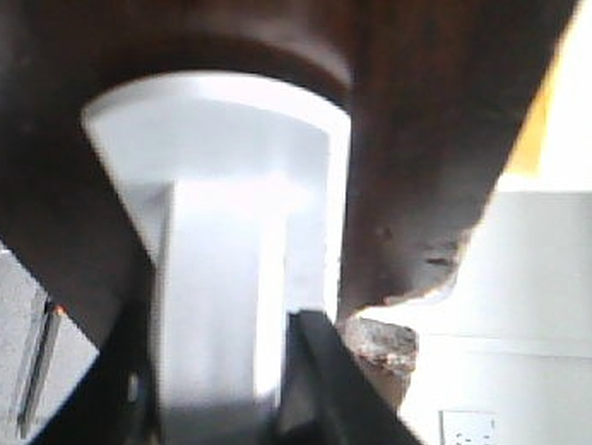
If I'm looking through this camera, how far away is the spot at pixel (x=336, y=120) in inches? 3.9
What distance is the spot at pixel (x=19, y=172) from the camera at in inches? 4.9
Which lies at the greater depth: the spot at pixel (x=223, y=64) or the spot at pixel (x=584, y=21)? spot at pixel (x=584, y=21)
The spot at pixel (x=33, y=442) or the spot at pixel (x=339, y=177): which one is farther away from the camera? spot at pixel (x=339, y=177)
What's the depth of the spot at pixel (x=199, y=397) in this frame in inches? 3.9
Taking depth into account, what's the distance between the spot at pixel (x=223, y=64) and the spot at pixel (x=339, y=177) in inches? 0.9
